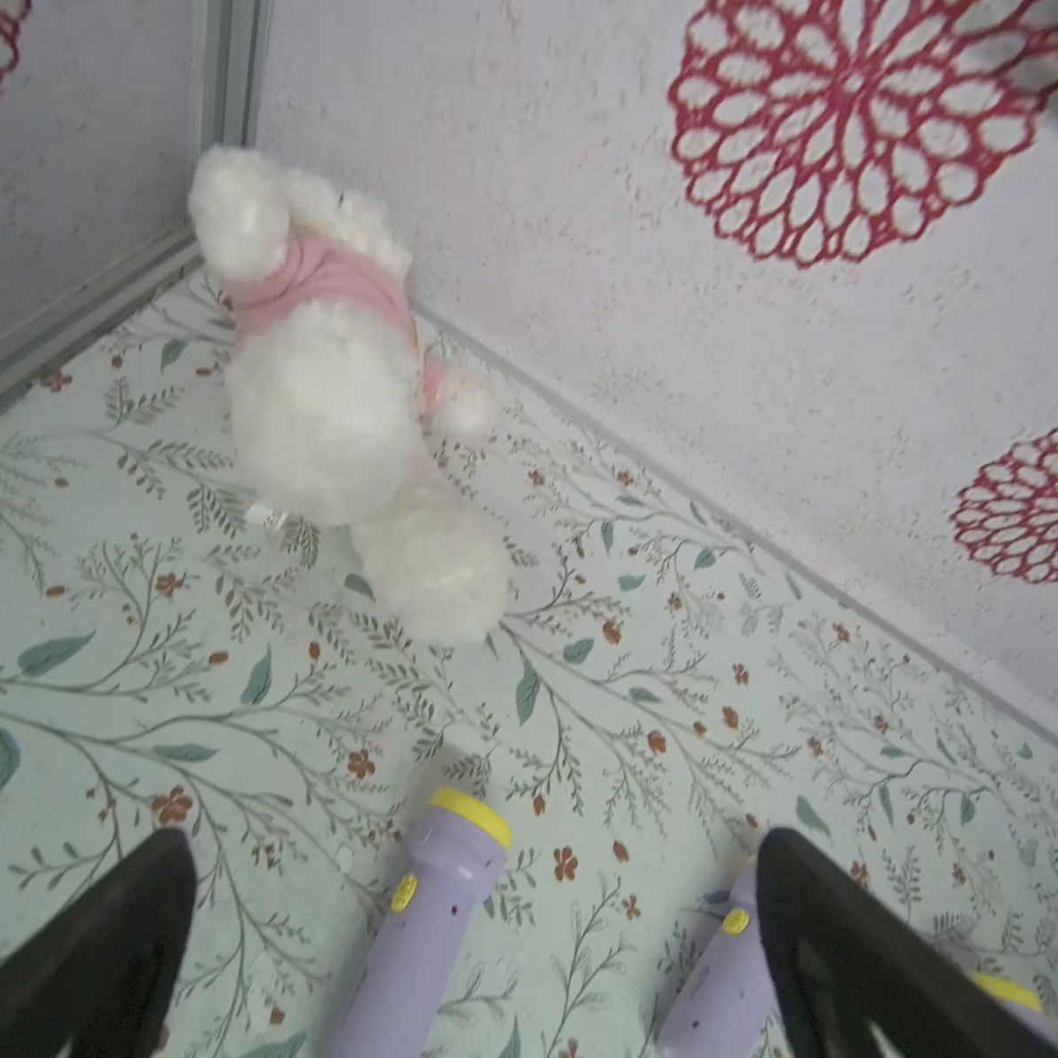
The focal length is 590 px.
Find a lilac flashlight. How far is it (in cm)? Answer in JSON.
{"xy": [462, 839], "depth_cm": 27.5}
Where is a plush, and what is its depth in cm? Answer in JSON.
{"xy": [332, 380], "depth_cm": 20.0}
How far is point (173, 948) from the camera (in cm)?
9.2
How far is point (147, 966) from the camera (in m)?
0.085
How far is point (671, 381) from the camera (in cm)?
51.4
